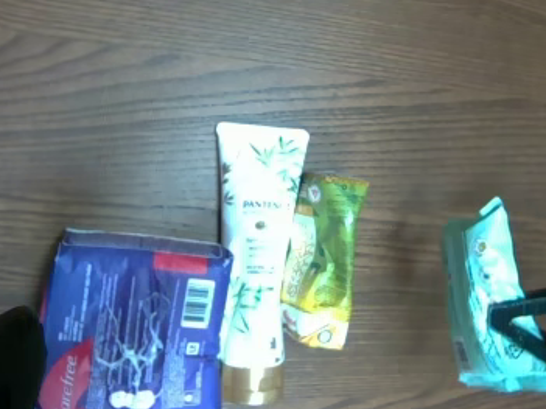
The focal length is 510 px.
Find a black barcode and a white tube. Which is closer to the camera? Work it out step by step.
Black barcode: pixel (196, 311), depth ≈ 34.9 cm
White tube: pixel (262, 150), depth ≈ 41.2 cm
Depths: 34.9 < 41.2
Closer to the camera: black barcode
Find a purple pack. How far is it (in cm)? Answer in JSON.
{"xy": [134, 302], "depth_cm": 33.5}
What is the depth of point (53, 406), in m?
0.32
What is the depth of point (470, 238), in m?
0.35
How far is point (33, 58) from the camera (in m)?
0.38
